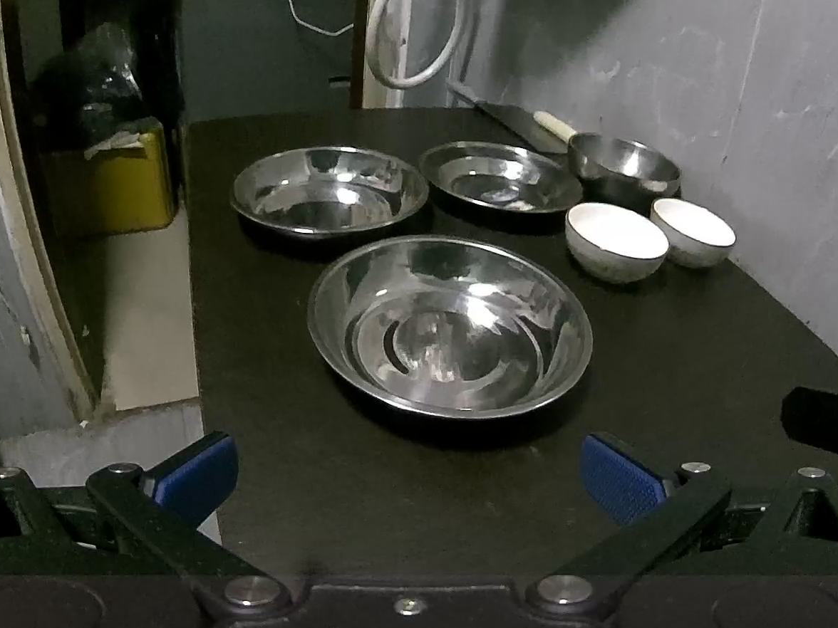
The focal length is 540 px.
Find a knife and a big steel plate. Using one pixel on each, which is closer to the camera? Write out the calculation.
Knife: pixel (528, 121), depth ≈ 71.2 cm
Big steel plate: pixel (449, 323), depth ≈ 33.1 cm
Depths: 33.1 < 71.2
Answer: big steel plate
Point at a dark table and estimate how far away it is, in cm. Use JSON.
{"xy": [723, 358], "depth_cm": 34.3}
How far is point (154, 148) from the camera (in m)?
1.56
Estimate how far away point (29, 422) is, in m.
1.03
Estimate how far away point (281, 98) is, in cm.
122.8
